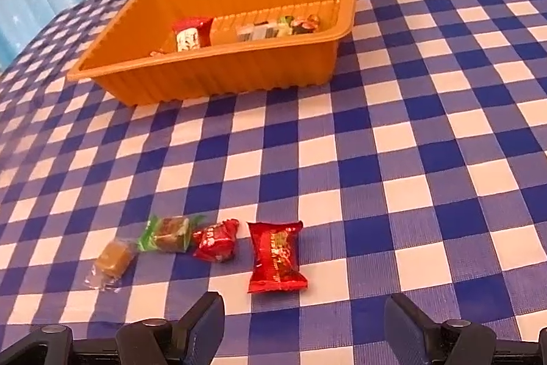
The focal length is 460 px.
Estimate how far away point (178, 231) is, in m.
0.284
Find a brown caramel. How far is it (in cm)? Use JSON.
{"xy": [114, 259], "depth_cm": 28.5}
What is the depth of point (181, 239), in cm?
28.2
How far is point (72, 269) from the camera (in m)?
0.304
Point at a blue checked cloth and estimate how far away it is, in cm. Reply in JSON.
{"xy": [519, 168], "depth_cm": 27.0}
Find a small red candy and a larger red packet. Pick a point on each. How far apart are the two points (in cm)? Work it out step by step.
Small red candy: pixel (216, 239), depth ≈ 26.6 cm
Larger red packet: pixel (275, 256), depth ≈ 25.1 cm
Gap across the image ≈ 3.7 cm
Depth gap = 26.6 − 25.1 = 1.5 cm
Total distance = √(gap across the image² + depth gap²) = √(3.7² + 1.5²) = 4.0 cm
